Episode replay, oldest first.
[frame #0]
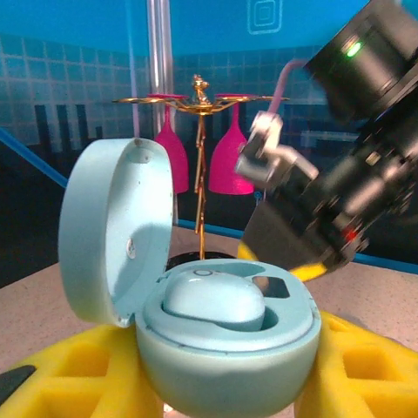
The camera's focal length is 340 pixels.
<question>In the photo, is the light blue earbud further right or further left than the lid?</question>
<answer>right</answer>
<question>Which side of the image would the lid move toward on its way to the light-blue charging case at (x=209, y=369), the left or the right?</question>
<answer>right</answer>
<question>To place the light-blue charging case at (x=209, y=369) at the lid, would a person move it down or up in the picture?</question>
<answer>up</answer>
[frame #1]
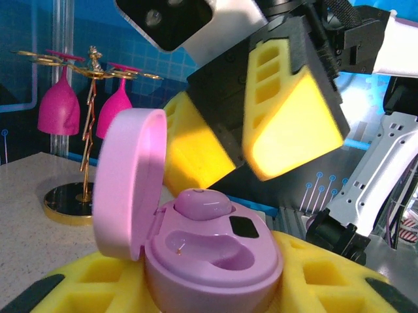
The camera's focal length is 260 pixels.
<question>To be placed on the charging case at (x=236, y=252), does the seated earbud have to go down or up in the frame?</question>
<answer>down</answer>
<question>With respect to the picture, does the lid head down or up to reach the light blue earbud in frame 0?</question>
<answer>down</answer>
